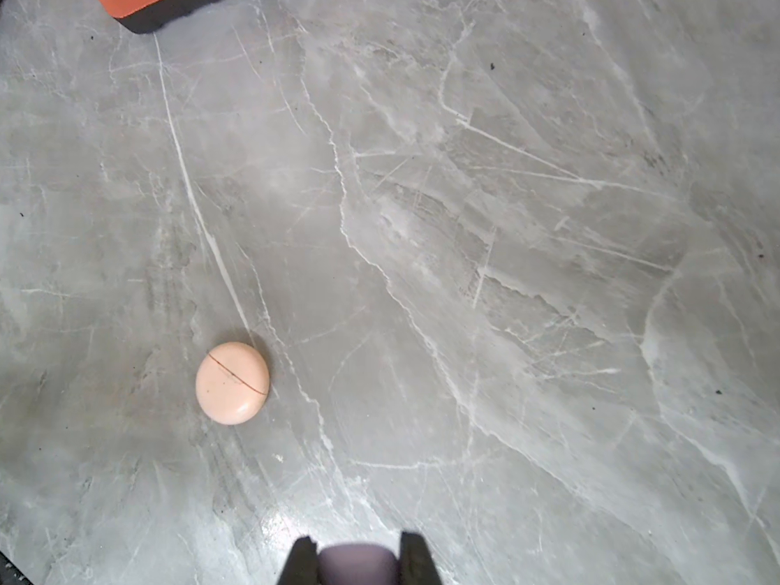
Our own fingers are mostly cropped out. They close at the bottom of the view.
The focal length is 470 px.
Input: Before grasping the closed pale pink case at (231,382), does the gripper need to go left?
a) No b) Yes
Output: b
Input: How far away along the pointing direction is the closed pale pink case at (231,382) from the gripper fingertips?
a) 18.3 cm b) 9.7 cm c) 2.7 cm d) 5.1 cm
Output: a
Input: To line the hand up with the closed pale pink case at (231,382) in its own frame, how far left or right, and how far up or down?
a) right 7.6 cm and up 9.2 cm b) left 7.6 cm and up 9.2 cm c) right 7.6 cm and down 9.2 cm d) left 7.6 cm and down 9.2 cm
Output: d
